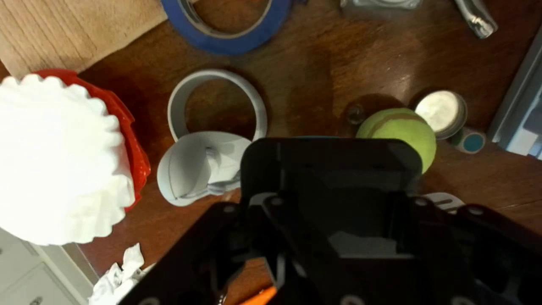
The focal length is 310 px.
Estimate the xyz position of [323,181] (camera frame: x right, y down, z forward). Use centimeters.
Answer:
(2.2, 1.3, 13.9)

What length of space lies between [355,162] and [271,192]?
43mm

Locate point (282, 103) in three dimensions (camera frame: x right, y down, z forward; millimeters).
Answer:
(9, -48, 297)

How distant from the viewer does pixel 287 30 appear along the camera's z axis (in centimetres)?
27.4

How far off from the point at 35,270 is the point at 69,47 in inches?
55.80

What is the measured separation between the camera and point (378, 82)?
279 mm

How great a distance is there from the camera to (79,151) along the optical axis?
266 mm

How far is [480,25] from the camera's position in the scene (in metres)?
0.246

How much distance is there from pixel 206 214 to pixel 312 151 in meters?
0.063

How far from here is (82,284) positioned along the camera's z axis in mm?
1427

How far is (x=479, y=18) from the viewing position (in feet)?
0.803

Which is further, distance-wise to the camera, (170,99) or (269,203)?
(170,99)

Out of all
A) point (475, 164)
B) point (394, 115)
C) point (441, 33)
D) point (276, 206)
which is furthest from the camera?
point (475, 164)

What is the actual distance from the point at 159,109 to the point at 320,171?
0.757ft

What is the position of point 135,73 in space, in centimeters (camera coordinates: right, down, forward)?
(-13.6, -7.9, 30.7)

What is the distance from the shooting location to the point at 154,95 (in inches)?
12.29

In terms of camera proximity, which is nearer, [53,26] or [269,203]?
[269,203]

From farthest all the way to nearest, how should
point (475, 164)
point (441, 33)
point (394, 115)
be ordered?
1. point (475, 164)
2. point (441, 33)
3. point (394, 115)

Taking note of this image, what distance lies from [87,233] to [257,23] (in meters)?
0.242

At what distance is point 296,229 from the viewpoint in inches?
3.92

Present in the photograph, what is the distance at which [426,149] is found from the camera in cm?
22.4

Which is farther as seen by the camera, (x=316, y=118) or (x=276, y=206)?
(x=316, y=118)
